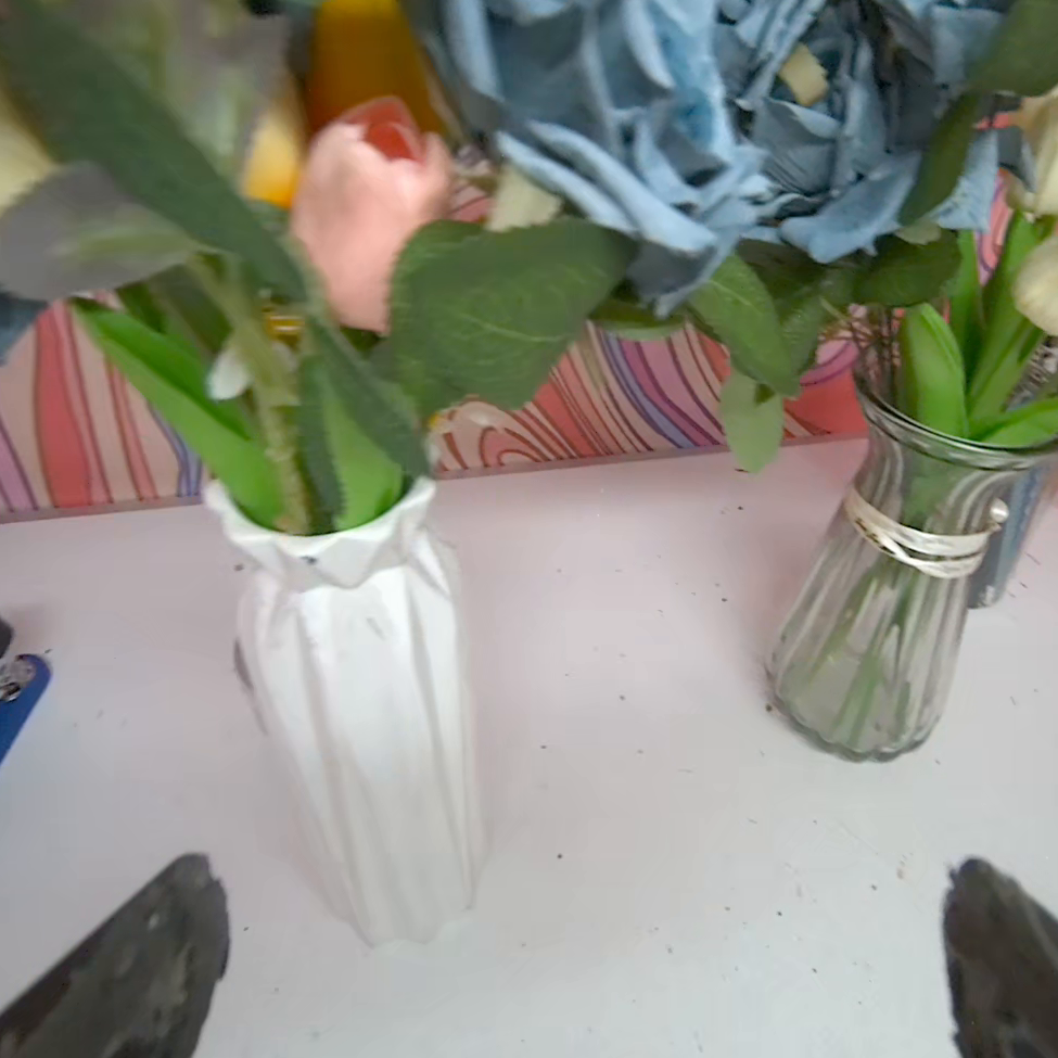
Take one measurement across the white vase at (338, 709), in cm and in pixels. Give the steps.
Physical span ≈ 7.4 cm
Edges: (260, 726), (469, 683)
Apparent span = sqrt((469 - 260)^2 + (726 - 683)^2) = 213 px
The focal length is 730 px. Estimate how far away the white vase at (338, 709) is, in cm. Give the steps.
Depth = focal length * physical span / apparent span = 730 * 7.4 / 213 = 25.4 cm
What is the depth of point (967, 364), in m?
0.301
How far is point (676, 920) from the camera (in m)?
0.356
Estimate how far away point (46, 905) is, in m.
0.355
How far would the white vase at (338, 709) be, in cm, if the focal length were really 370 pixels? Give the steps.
Depth = focal length * physical span / apparent span = 370 * 7.4 / 213 = 12.9 cm
